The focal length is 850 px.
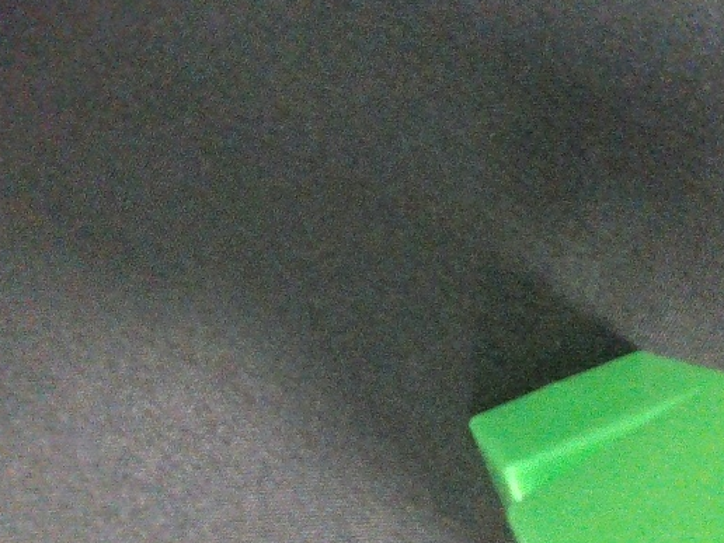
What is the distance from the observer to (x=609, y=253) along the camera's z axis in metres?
0.14

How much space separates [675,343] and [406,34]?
66mm

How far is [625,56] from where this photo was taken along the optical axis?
136 millimetres

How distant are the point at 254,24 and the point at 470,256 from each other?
0.05 meters

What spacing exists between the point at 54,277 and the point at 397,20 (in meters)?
0.07

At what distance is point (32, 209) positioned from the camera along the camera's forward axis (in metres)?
0.14

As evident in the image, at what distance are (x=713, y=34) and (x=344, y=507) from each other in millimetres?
96

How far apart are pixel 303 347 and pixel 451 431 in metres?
0.03

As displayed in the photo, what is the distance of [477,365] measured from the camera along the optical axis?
0.14 meters

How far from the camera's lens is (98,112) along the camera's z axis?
14.2cm

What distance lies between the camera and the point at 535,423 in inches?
4.71

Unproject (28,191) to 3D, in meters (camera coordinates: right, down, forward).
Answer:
(-0.054, -0.013, 0.143)

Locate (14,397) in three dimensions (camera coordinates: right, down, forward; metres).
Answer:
(-0.056, 0.021, 0.143)

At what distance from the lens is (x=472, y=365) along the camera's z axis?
0.14 m

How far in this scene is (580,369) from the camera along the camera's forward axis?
136mm

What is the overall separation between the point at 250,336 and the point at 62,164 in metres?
0.04

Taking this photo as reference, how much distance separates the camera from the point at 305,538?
13.9 centimetres

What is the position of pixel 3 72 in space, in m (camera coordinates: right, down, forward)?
(-0.059, -0.033, 0.143)
